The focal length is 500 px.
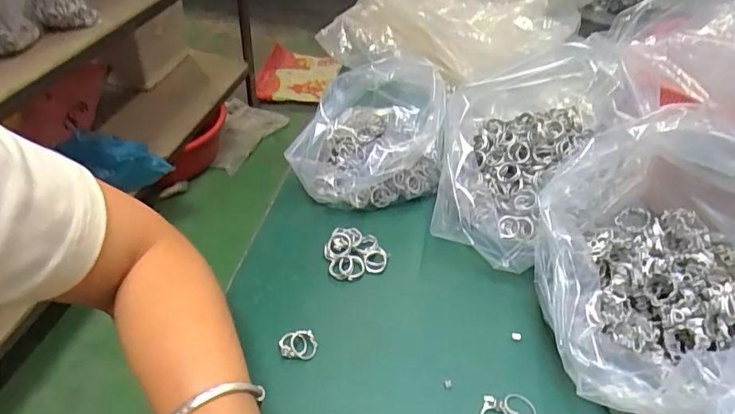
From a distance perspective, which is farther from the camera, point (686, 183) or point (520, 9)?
point (520, 9)

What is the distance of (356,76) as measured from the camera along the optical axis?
1.588ft

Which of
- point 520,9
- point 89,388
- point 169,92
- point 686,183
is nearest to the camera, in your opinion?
point 686,183

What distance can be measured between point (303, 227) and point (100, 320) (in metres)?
0.892

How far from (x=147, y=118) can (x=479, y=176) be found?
1249 millimetres

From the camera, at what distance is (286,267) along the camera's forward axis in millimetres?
433

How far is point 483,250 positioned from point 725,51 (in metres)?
0.371

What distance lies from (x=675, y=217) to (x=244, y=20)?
6.226 feet

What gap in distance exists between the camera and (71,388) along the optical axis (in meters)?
1.116

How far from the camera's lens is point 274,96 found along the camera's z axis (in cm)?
182.0

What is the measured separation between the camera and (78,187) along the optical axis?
282 millimetres

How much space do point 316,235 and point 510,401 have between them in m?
0.215

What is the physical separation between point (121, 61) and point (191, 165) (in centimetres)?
34.7

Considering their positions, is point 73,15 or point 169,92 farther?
point 169,92

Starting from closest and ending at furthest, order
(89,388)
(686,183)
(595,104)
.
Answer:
1. (686,183)
2. (595,104)
3. (89,388)

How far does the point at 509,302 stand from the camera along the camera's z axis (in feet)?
1.384

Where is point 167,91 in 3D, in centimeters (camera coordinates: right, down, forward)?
(-57.8, -33.5, 144.8)

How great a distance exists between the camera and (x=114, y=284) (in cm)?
31.7

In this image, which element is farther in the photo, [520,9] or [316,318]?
[520,9]

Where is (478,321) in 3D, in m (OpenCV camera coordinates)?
(0.091, 0.094, 0.413)

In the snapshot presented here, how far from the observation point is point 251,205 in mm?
1530

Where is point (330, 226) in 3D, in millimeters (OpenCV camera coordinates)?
(-35, 18, 474)

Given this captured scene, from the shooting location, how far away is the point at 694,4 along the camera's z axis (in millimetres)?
591
